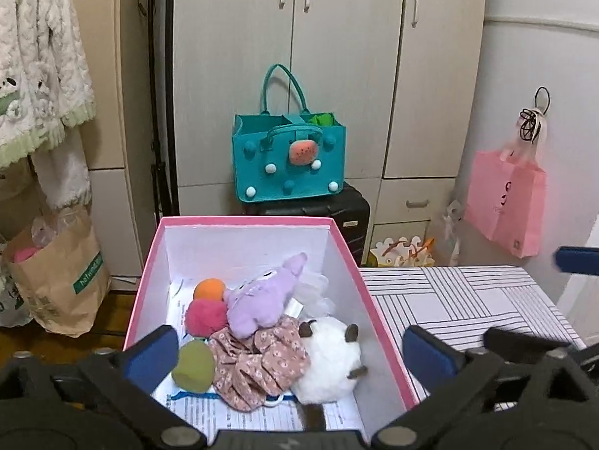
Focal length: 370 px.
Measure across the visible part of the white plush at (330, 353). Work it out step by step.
Physical span ≈ 7.8 cm
Edge pixels: (319, 404), (338, 319)
Span in pixels = √((338 − 319)² + (404 − 319)²) = 87 px
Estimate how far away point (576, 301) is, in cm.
82.0
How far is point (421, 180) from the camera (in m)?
1.263
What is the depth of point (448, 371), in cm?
9.3
